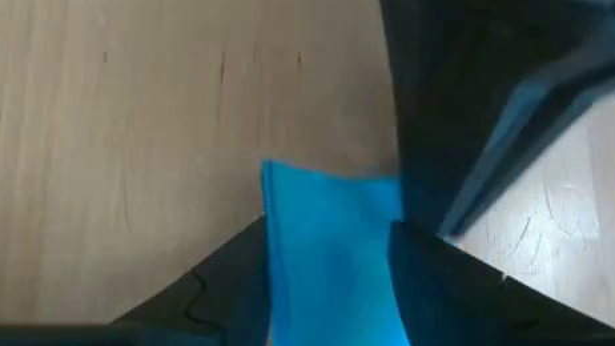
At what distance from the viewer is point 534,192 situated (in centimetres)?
18.1

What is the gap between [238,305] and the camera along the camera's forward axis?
0.070m

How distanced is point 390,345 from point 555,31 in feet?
0.288

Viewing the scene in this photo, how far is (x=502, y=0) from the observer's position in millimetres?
101

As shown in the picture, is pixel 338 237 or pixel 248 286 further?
pixel 338 237

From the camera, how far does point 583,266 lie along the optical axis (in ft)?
0.630

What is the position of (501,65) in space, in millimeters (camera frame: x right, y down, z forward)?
(45, -25, 103)

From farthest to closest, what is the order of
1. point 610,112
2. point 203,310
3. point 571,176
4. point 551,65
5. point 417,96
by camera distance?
point 610,112 → point 571,176 → point 417,96 → point 551,65 → point 203,310

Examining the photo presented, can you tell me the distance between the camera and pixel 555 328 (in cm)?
6.0

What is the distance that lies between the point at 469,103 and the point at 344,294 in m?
0.059

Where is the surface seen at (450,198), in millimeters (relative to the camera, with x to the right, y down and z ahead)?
(37, 7, 114)

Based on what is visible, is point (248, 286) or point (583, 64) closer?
point (248, 286)

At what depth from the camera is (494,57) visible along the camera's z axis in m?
0.104

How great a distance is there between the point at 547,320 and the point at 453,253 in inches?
1.04

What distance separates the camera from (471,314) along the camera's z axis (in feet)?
0.225

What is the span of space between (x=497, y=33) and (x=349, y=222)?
0.061 metres

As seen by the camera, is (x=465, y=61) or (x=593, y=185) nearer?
(x=465, y=61)

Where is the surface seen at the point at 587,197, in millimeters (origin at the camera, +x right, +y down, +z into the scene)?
(129, 11, 202)

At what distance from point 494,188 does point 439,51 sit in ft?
0.127

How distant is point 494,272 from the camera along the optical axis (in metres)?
0.079

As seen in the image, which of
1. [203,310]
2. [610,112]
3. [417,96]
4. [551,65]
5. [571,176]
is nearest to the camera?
[203,310]

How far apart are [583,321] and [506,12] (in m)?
0.070

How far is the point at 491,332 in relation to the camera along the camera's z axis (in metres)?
0.063
